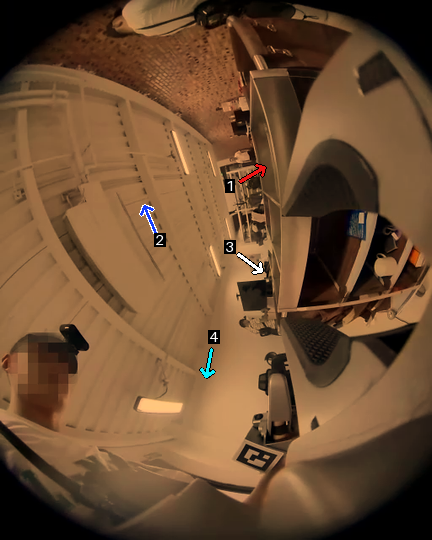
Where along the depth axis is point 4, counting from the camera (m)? 2.67 meters.
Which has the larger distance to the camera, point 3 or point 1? Point 3.
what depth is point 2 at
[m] 2.08 meters.
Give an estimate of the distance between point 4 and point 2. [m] 4.11 meters.
